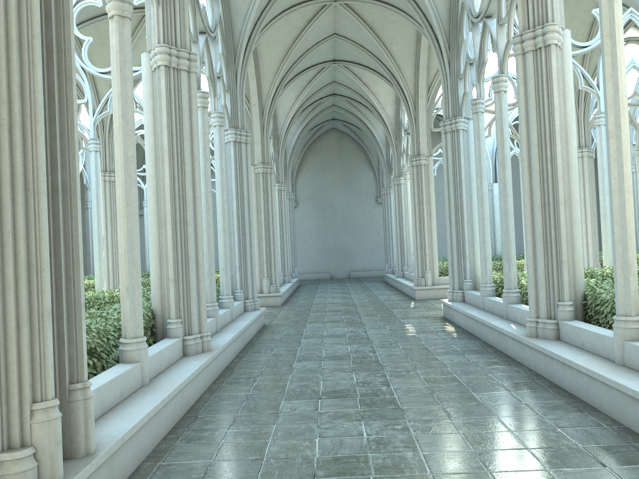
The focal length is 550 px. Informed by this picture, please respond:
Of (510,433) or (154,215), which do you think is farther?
(154,215)

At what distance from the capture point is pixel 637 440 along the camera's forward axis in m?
4.16

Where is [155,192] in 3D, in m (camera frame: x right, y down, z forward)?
(-2.01, -0.58, 6.75)

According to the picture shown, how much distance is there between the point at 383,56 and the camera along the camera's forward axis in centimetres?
1559

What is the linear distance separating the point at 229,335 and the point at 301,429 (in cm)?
350

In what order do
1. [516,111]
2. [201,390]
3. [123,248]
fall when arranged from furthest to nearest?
[516,111] > [201,390] > [123,248]

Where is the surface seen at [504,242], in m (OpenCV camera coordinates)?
(2.81, 0.05, 8.42)

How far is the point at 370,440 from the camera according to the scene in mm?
4422

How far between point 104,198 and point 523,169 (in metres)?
12.7

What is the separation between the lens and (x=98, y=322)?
565 centimetres

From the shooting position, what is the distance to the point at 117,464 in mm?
3736

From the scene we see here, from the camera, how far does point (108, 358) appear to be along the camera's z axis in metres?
5.33

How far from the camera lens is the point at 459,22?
10.8 m

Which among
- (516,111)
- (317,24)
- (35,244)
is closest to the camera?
(35,244)

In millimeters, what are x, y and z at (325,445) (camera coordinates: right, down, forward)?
(47, 1624, 4359)

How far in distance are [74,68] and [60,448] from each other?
2.25 meters

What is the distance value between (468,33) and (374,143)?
12637mm

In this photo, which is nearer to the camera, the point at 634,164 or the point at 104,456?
the point at 104,456

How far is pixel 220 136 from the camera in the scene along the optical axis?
9805mm

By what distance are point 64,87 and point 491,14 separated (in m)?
7.63

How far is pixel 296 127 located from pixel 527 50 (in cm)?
1736

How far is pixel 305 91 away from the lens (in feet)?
63.9

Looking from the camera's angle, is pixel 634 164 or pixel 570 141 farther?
pixel 634 164
